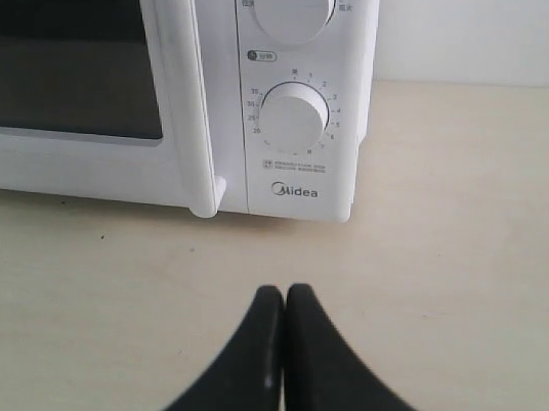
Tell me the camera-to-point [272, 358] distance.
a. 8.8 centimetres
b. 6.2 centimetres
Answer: a. 8.8 centimetres
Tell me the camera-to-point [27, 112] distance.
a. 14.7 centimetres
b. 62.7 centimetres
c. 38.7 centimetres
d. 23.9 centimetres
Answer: c. 38.7 centimetres
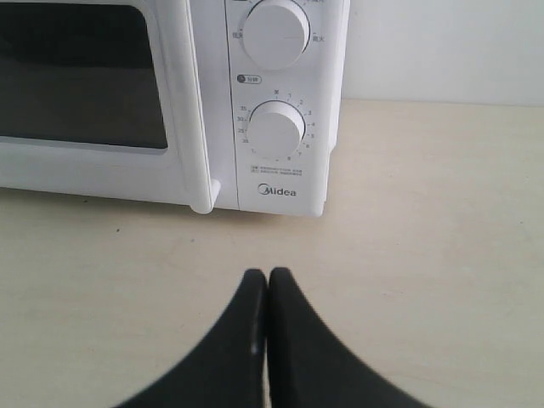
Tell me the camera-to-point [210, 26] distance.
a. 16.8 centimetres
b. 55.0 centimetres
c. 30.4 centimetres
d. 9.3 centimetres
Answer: c. 30.4 centimetres
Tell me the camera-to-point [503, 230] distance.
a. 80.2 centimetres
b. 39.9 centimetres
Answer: b. 39.9 centimetres
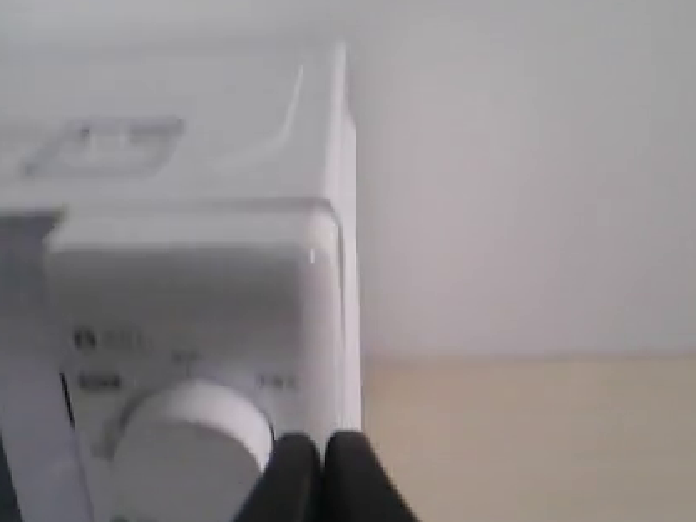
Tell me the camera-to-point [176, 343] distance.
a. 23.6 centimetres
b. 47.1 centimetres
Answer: a. 23.6 centimetres
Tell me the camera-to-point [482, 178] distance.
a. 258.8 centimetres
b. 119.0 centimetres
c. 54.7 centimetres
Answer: c. 54.7 centimetres
